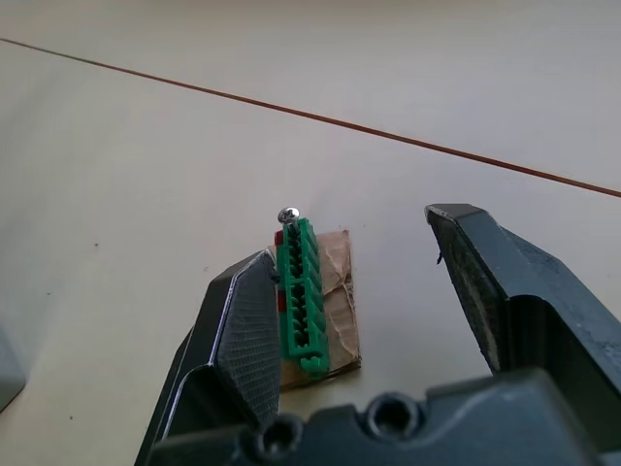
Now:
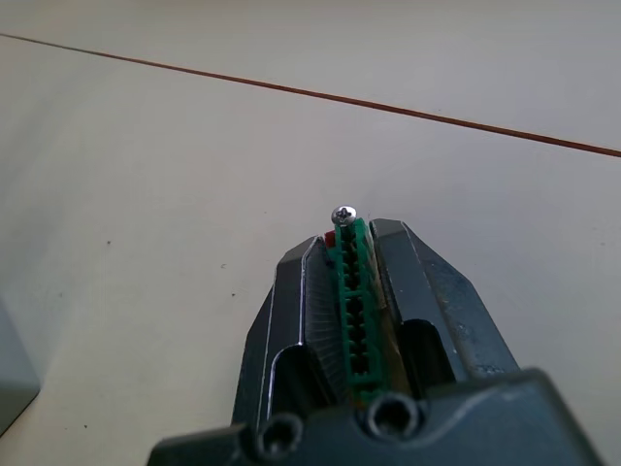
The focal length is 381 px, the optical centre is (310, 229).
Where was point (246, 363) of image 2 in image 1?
on the gripper
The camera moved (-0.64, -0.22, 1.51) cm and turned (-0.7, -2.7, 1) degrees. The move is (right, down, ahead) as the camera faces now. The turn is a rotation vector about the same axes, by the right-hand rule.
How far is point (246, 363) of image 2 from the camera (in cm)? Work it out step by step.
Same point in image 1: it moves with the camera, so can't triangulate
Depth ~ 6.8 cm
